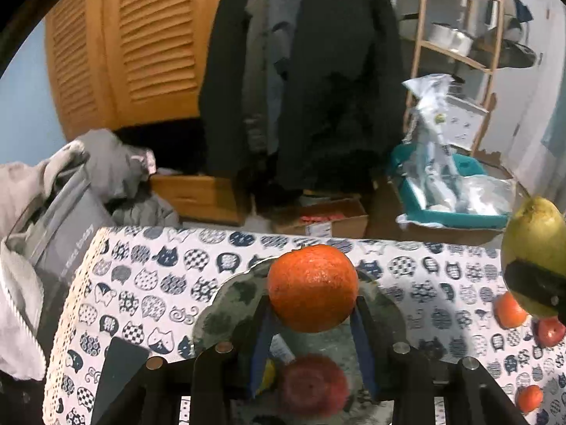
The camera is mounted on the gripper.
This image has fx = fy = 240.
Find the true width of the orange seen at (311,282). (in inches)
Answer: Width-wise, the orange seen at (311,282) comes in at 1.6 in.
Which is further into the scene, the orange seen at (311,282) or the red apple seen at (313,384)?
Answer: Between the red apple seen at (313,384) and the orange seen at (311,282), the one that lies farther from the camera is the red apple.
